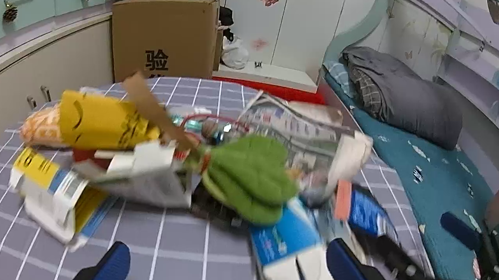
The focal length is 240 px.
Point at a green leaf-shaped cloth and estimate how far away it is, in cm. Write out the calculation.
Pixel: (245, 175)
Opposite edges: (214, 148), (289, 198)
Apparent span = √((289 - 214)² + (198 - 148)²) = 90 px
Real span ≈ 6.7 cm
Depth = focal length × real span / apparent span = 240 × 6.7 / 90 = 17.9 cm
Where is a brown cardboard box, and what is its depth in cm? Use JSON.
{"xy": [161, 36], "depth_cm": 85.0}
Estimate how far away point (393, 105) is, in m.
1.023
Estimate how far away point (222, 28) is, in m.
1.225
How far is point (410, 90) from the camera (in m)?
1.012
